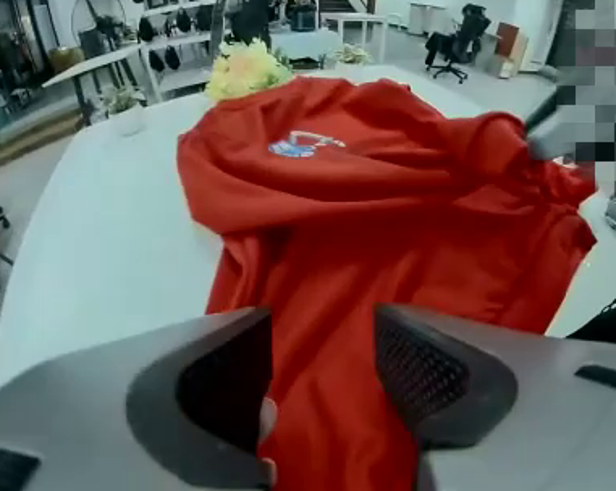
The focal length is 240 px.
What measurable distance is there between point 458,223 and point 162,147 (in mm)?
394

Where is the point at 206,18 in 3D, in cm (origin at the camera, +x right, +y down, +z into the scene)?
(-115.3, -229.6, 176.8)

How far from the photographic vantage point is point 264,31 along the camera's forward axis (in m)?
1.463

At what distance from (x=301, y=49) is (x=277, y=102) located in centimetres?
202.7

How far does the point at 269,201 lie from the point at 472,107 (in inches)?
18.99

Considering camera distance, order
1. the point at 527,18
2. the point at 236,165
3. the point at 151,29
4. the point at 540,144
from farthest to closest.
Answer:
1. the point at 527,18
2. the point at 151,29
3. the point at 236,165
4. the point at 540,144

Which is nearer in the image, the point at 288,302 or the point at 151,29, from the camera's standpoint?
the point at 288,302

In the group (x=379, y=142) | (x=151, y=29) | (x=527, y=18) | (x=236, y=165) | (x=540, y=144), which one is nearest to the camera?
(x=540, y=144)

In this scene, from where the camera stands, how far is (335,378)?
0.152m

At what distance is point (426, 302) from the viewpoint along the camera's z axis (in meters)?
0.178

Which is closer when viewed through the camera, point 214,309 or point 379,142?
point 214,309

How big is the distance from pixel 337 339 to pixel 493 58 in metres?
5.377

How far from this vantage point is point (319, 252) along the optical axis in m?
0.196

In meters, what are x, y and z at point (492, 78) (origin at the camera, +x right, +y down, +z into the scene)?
(3.174, -2.704, 2.828)

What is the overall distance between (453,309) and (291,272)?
12.7cm

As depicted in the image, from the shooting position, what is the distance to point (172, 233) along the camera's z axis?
232 millimetres

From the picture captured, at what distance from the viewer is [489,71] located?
301.1 cm

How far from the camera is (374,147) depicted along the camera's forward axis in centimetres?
26.7

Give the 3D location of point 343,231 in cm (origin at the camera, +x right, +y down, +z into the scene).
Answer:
(2.9, -1.1, 20.2)

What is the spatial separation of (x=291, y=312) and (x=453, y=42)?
378.3 cm

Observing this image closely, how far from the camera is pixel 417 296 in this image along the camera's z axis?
18.0cm

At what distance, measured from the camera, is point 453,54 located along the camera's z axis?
2.231 meters

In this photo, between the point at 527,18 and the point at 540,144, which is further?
the point at 527,18
